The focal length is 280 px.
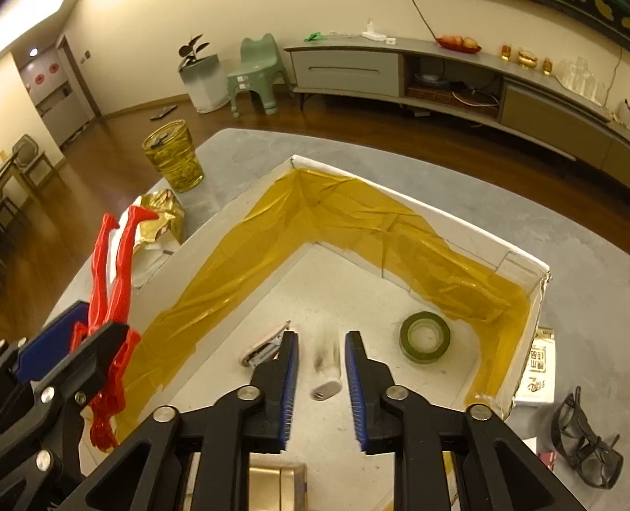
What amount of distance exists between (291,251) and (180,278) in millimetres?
129

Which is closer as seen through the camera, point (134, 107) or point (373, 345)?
point (373, 345)

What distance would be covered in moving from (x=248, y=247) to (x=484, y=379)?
221 mm

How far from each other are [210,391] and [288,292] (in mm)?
133

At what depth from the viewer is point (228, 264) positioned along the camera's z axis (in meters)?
0.237

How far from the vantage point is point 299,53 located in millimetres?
1215

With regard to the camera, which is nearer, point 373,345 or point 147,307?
point 147,307

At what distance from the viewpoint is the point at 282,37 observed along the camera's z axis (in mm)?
1424

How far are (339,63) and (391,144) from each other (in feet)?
1.691

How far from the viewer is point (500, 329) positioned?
7.01 inches

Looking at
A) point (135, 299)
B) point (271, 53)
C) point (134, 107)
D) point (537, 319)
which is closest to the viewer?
point (537, 319)

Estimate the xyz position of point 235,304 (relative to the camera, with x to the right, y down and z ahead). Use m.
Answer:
(-0.078, 0.047, 0.263)

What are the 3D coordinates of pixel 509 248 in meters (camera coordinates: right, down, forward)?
(0.122, -0.006, 0.144)

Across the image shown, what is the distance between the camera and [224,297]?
248 mm

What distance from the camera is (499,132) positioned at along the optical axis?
118.4 centimetres

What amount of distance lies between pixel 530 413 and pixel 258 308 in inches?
11.83

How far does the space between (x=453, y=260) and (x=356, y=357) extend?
12.9 cm

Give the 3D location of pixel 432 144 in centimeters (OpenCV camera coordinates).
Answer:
(56.8, -54.6, 119.4)

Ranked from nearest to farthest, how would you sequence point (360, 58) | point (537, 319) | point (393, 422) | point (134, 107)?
point (393, 422), point (537, 319), point (360, 58), point (134, 107)

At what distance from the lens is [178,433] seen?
0.194 ft

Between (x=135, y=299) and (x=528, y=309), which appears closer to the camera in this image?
(x=528, y=309)

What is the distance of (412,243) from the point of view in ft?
0.686

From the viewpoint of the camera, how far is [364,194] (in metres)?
0.206
